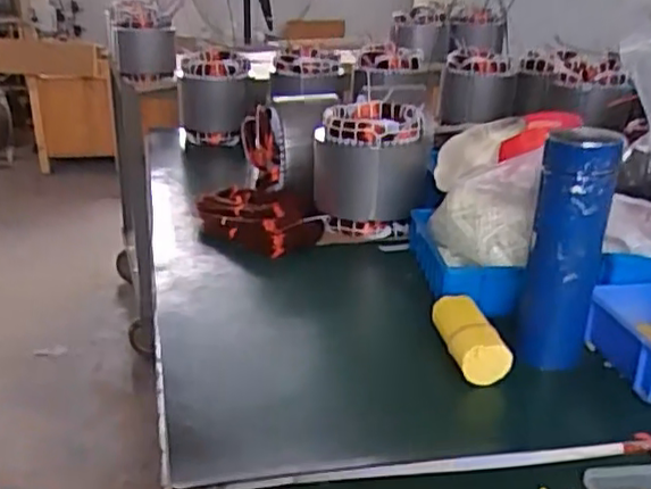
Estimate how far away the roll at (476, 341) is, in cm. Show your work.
Edges: (446, 295), (498, 382)
True span ≈ 9.9 cm
Apparent span = √((498 - 446)² + (382 - 295)²) = 101 px
Focal length ≈ 720 px
Distance = focal length × true span / apparent span = 720 × 9.9 / 101 = 70.6 cm
